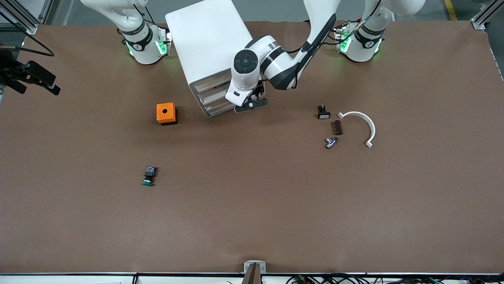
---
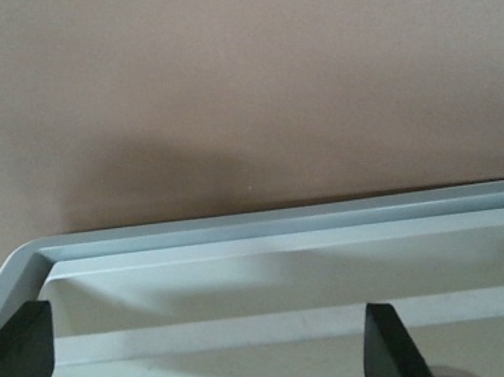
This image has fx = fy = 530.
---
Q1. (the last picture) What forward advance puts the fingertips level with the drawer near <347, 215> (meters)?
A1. 0.079 meters more.

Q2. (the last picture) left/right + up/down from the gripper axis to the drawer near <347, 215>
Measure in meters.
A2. Move the gripper 0.058 meters right and 0.017 meters up.

